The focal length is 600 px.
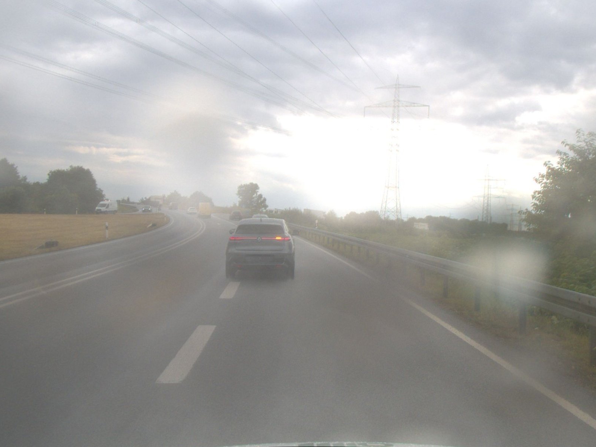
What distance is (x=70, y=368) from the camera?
6.38 meters

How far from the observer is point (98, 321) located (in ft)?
30.2

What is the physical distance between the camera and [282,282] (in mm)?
14090

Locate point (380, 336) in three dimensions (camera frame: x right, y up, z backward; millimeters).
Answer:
(1115, -1444, -8067)

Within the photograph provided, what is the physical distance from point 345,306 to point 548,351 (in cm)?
420

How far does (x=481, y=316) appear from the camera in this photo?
9854mm

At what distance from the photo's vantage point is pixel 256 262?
14034 millimetres

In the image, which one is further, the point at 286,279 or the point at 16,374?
the point at 286,279

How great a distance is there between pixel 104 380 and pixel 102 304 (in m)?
5.11

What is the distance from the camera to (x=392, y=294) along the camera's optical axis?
1240cm

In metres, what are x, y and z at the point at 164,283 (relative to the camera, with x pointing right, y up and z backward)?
(-3.19, -1.36, -14.43)

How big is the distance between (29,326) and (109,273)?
844cm

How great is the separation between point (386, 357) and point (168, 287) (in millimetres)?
7865

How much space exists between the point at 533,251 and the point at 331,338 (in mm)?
11811

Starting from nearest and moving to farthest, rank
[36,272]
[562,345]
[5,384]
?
[5,384] → [562,345] → [36,272]

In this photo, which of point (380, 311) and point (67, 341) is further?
point (380, 311)

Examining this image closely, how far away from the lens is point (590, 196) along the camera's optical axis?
1517 centimetres

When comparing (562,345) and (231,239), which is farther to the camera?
(231,239)

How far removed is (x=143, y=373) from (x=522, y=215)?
1306 centimetres

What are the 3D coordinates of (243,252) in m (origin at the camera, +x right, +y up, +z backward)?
(-1.25, -0.64, -14.02)

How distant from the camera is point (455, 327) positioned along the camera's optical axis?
8.69m

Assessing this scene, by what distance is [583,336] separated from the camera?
8.42 m

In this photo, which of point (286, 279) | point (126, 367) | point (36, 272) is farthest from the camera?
point (36, 272)
